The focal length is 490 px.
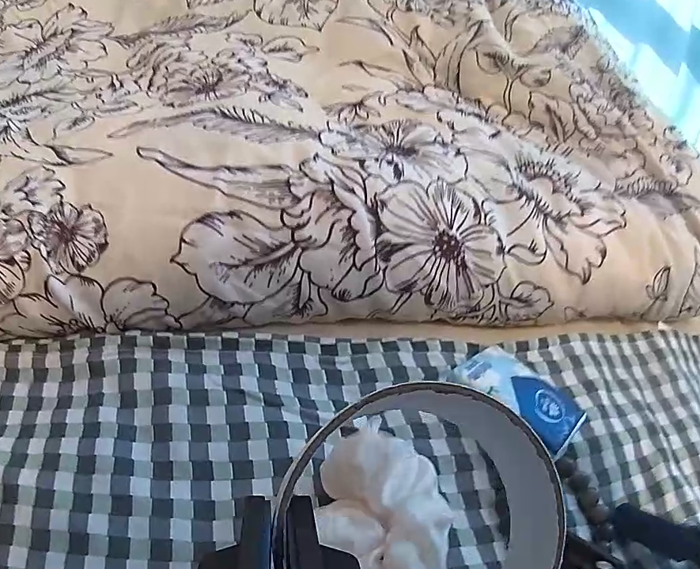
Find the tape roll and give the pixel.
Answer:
(497, 479)

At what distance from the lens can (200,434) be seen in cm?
21.7

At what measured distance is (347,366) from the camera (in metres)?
0.272

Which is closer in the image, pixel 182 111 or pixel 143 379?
pixel 143 379

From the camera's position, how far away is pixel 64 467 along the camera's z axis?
0.187 m

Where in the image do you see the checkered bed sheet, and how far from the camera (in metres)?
[102,447], 0.200 metres

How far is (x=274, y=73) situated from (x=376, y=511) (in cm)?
36.3

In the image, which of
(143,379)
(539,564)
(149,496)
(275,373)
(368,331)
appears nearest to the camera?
(539,564)

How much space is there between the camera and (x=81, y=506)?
0.174 meters

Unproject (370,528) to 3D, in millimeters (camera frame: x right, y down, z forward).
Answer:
(7, 68, 127)

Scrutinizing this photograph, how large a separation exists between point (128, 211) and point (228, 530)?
17.5 cm

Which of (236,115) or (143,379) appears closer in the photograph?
(143,379)

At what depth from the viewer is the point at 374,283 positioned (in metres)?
0.282

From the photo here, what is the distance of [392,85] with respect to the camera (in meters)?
0.399

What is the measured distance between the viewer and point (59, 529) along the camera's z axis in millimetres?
163

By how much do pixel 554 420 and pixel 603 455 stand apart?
5.4 centimetres

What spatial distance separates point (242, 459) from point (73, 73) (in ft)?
1.279

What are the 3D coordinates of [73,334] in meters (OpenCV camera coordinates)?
(-0.156, 0.023, 0.245)

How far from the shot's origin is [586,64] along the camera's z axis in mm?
441
